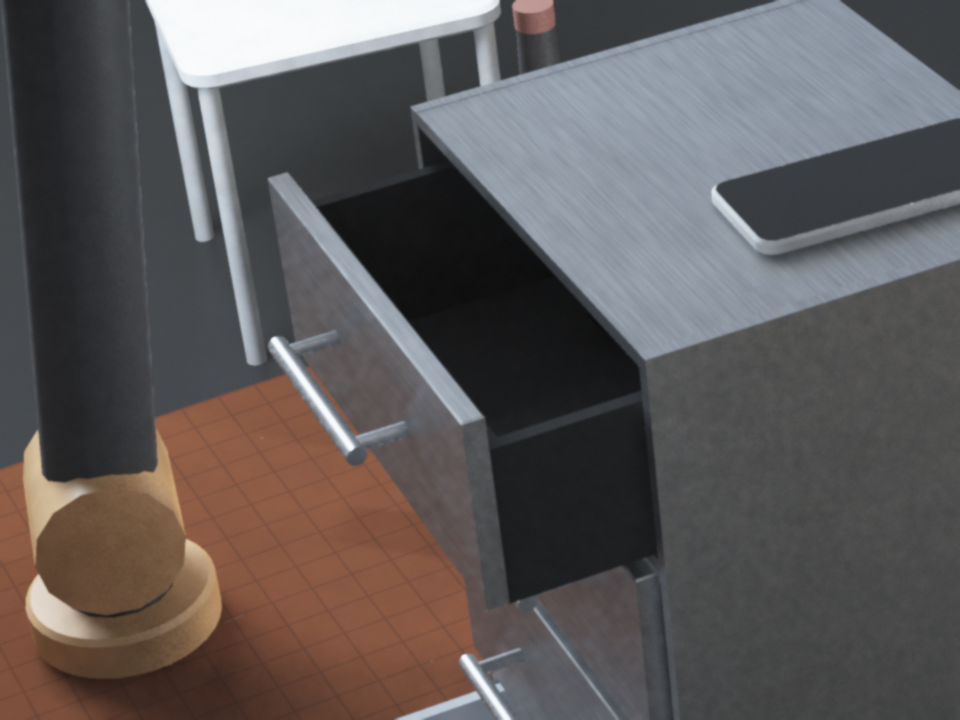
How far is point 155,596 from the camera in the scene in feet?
6.573

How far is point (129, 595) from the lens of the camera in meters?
1.999

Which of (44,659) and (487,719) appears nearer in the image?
(487,719)

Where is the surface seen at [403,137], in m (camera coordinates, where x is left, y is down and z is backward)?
(0.120, -0.350, -4.623)

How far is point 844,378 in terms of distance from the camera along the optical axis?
56.02 inches

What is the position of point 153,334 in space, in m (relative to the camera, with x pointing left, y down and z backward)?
(0.466, -0.036, -4.198)

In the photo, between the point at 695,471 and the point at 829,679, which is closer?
the point at 695,471

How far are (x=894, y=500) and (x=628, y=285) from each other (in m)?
0.177

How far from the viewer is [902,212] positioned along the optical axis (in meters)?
1.450

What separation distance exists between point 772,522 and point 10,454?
2642mm

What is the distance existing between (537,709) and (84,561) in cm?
41.5

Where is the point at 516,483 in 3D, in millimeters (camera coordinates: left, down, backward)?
(-17, 59, -1394)

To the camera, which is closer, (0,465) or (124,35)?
(124,35)

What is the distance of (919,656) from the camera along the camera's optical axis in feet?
5.019

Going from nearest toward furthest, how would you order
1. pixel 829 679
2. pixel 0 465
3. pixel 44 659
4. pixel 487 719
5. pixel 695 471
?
pixel 695 471 → pixel 829 679 → pixel 487 719 → pixel 44 659 → pixel 0 465

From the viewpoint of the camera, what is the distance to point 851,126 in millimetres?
1542

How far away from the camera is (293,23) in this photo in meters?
3.942

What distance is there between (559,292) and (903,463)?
0.902 feet

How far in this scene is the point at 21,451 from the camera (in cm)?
397.6

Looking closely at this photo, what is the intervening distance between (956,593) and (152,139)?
3321mm

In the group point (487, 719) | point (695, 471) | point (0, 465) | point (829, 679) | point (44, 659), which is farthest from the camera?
point (0, 465)

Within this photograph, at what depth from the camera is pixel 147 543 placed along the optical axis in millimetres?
1980

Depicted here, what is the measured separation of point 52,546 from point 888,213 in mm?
738
